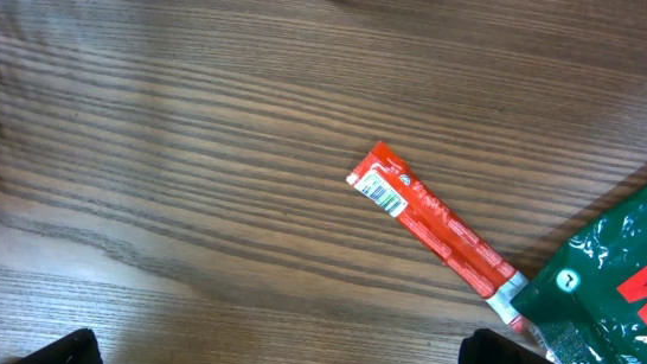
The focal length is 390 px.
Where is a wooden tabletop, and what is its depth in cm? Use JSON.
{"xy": [170, 154], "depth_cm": 24.8}
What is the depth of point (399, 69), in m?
0.240
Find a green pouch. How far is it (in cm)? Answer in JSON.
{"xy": [607, 295], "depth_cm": 24.5}
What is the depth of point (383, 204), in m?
0.247
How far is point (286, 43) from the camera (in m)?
0.239
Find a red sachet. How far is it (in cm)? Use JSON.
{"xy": [436, 232], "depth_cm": 24.6}
